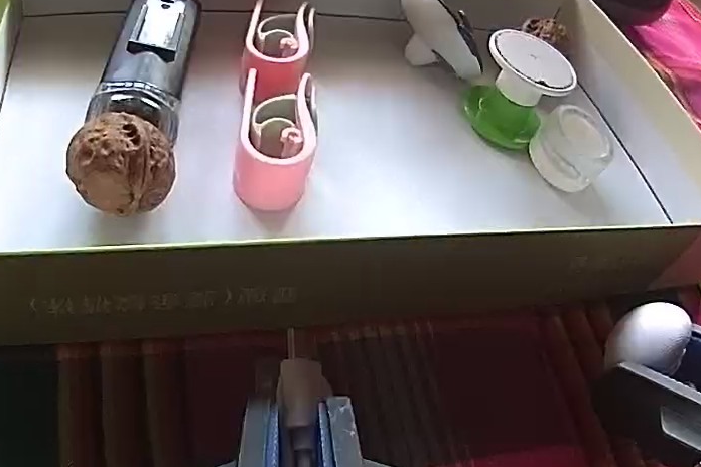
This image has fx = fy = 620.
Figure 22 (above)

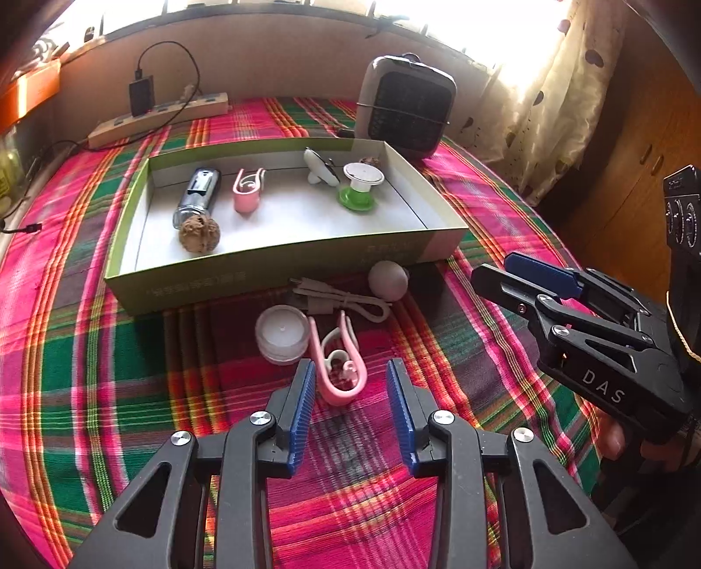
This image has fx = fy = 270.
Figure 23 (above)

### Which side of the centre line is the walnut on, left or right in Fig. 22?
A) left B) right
A)

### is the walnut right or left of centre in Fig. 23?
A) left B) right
A)

